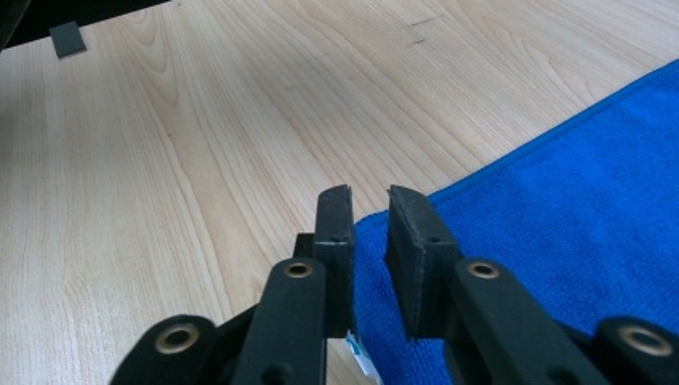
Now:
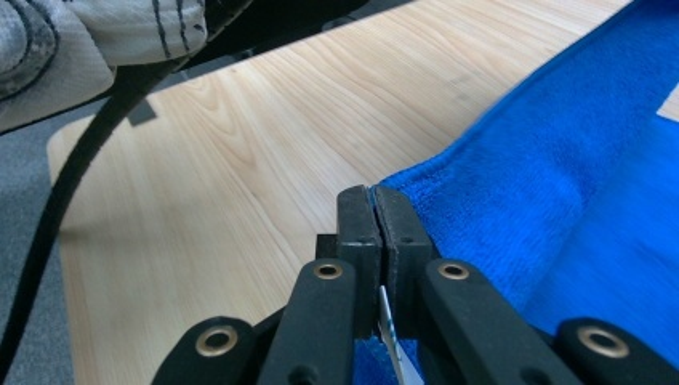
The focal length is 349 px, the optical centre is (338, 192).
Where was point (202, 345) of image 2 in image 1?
on the gripper
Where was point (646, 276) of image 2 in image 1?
[566, 243]
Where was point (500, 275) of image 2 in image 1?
hidden
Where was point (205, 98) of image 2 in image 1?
[143, 32]
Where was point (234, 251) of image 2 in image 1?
[135, 192]
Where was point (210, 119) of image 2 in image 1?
[142, 54]
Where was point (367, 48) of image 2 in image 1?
out of view
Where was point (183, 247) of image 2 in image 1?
[83, 186]
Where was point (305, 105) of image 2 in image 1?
[245, 43]
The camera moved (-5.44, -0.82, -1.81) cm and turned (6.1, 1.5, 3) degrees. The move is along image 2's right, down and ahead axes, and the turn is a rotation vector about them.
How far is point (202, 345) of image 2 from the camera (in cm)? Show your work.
Match in image 1: it moves with the camera, so can't triangulate
Depth ≈ 5.5 cm
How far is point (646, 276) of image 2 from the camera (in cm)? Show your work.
Match in image 1: (566, 243)
Lens distortion: small
Without the rotation = (566, 243) rotated by (-6.1, -1.5, -3) degrees = (561, 269)
Parallax in x = 561 - 646 = -85 px
Pixels from centre = 561 - 338 = 223 px
Depth = (focal length · move right - pixels from centre · move ahead) / parallax = (349 · (-5.44) - 223 · (-1.81)) / (-85) = (-1898.56 - (-403.63)) / (-85) = -1494.93 / (-85) = 17.6 cm
